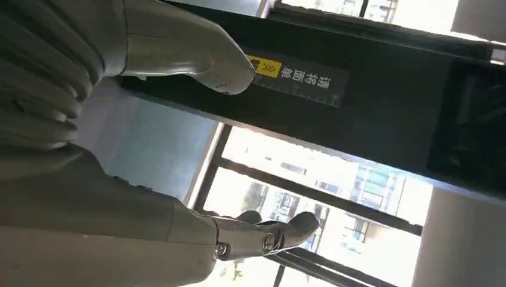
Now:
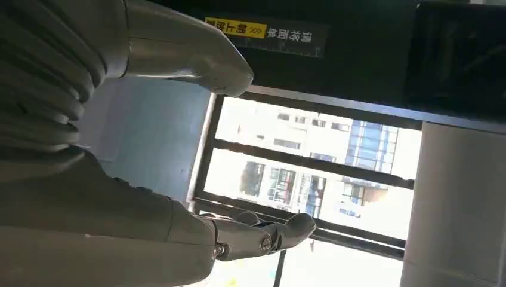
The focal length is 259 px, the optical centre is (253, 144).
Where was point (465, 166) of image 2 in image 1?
[478, 216]
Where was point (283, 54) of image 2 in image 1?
[296, 97]
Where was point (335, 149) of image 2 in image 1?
[341, 180]
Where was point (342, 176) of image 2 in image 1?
[346, 211]
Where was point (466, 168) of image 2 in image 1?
[479, 218]
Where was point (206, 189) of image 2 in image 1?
[206, 208]
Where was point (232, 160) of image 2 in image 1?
[235, 181]
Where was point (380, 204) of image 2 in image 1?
[384, 243]
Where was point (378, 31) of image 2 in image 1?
[404, 85]
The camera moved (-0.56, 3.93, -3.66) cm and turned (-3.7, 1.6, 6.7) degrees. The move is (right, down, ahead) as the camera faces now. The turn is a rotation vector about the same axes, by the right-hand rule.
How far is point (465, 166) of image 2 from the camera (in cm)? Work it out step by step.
In image 1: (478, 216)
Lens distortion: small
Without the rotation = (478, 216) rotated by (3.7, -1.6, -6.7) degrees = (469, 172)
Shift in y = 172 - 166 = 6 px, too small to triangulate
Depth ≈ 194.8 cm
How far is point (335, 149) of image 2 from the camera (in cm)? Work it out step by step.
In image 1: (341, 180)
Lens distortion: small
Without the rotation = (341, 180) rotated by (3.7, -1.6, -6.7) degrees = (335, 153)
Shift in y = 153 - 149 = 4 px, too small to triangulate
Depth ≈ 248.8 cm
